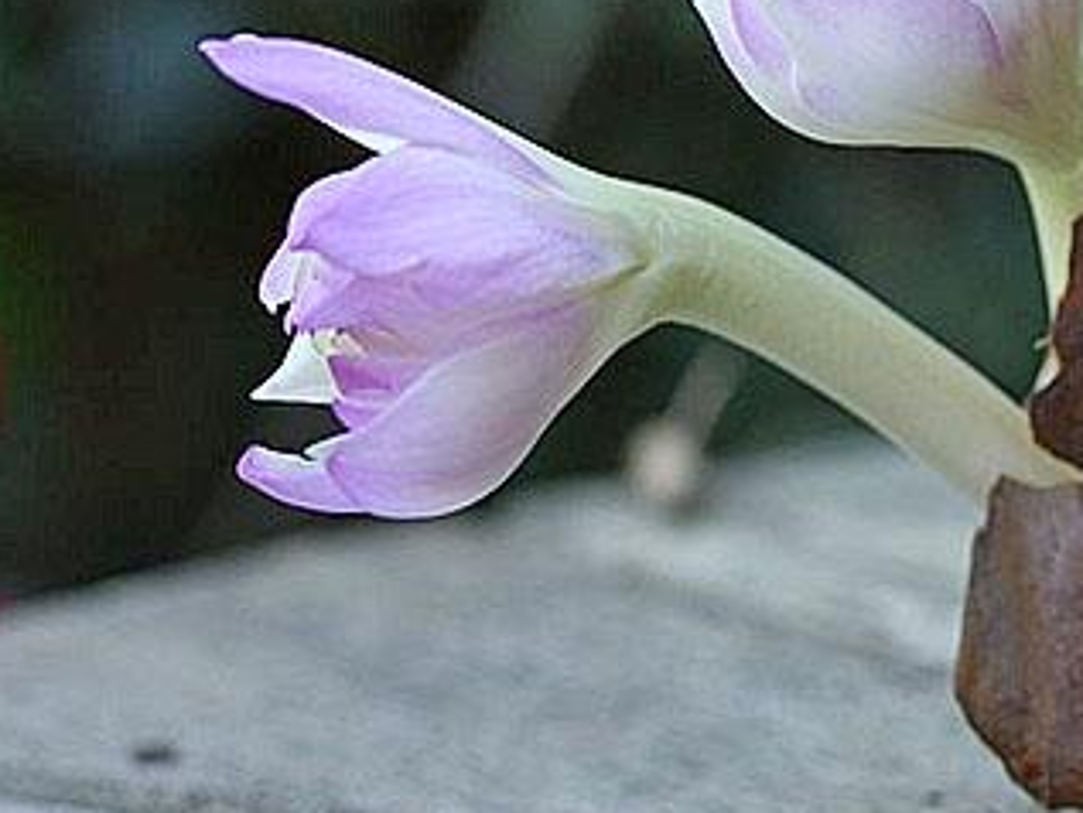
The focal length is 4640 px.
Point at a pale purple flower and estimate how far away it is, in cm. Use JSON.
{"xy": [541, 302], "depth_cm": 38.7}
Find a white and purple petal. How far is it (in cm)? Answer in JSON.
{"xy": [445, 425], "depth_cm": 38.5}
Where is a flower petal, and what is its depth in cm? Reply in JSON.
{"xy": [439, 244], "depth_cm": 37.9}
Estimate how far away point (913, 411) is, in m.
0.418
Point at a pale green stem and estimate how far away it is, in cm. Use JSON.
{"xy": [835, 343], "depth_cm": 41.3}
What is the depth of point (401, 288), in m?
0.378
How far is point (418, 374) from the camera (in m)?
0.384
